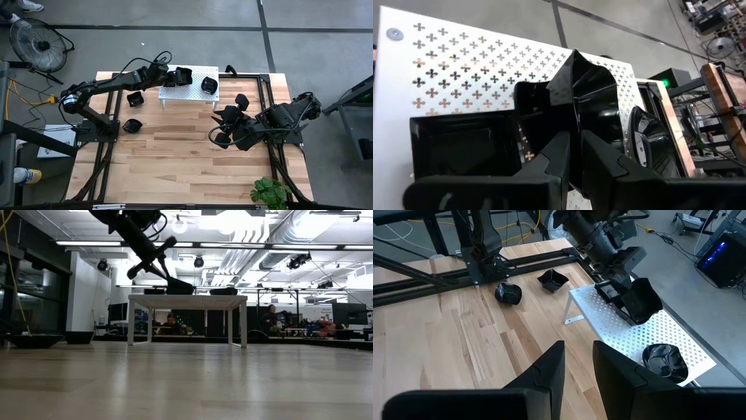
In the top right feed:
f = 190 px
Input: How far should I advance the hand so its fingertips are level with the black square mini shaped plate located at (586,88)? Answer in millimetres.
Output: 25
